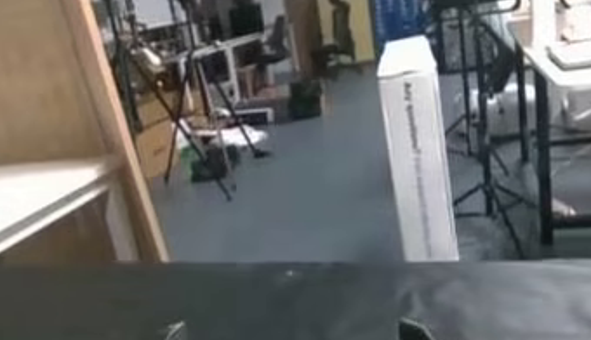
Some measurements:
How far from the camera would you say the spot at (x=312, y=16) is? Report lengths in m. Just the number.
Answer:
6.532
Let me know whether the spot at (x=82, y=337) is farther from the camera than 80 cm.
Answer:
Nope
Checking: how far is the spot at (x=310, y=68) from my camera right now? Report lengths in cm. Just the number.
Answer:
663.9
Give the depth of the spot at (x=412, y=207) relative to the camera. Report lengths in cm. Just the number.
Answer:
122.5
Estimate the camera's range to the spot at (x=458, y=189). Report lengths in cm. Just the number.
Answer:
298.2
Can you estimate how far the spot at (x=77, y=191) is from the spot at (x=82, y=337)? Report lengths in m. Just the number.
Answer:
0.738
